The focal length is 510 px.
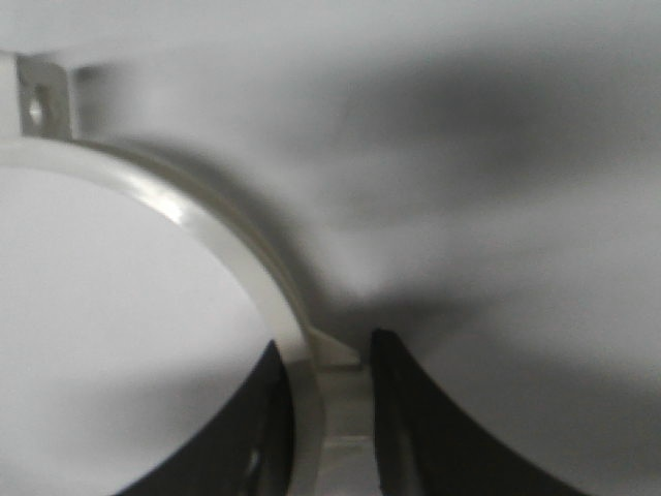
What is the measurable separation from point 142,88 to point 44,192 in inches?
1.39

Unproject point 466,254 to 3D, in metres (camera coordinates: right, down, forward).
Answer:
(0.033, 0.004, 0.119)

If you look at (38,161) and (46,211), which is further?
(46,211)

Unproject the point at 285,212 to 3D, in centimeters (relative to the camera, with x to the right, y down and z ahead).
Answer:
(-1.0, -0.6, 12.0)

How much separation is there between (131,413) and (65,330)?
0.089 ft

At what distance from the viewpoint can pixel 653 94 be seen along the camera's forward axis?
0.11m

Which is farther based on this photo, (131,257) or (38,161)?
(131,257)

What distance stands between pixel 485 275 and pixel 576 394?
3.6 centimetres

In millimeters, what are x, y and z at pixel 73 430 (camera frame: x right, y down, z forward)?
(-66, 50, 133)

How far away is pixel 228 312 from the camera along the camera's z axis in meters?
0.13

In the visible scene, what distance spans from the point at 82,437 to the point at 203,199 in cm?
7.9

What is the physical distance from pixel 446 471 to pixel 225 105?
0.290 ft

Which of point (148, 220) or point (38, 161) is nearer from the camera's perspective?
point (38, 161)

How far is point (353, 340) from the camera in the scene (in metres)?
0.12

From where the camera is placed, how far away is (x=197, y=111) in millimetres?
118

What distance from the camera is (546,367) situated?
122mm

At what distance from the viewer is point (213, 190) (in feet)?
0.37

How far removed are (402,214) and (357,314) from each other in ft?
0.09

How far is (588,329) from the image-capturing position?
0.394 feet

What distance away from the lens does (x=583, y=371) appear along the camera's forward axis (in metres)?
0.12

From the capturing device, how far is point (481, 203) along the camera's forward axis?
11.7cm
